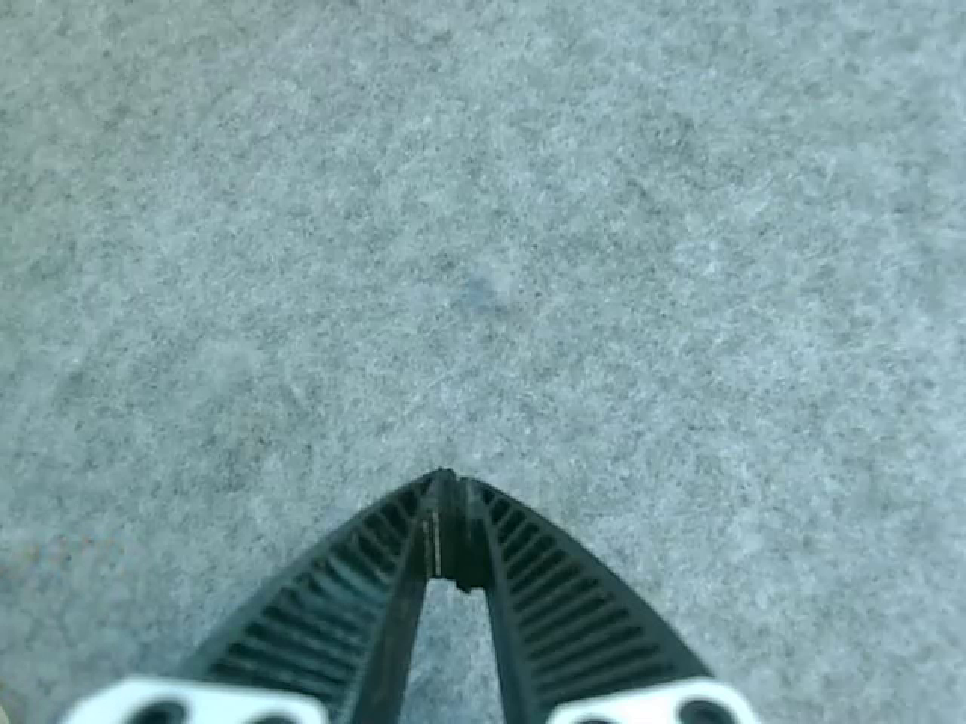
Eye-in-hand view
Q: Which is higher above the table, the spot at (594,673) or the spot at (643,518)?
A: The spot at (594,673)
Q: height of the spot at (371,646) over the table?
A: Approximately 7.2 centimetres
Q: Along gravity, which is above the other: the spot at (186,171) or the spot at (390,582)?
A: The spot at (390,582)
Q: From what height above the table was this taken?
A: Approximately 16.0 centimetres
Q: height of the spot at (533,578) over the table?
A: Approximately 5.6 centimetres
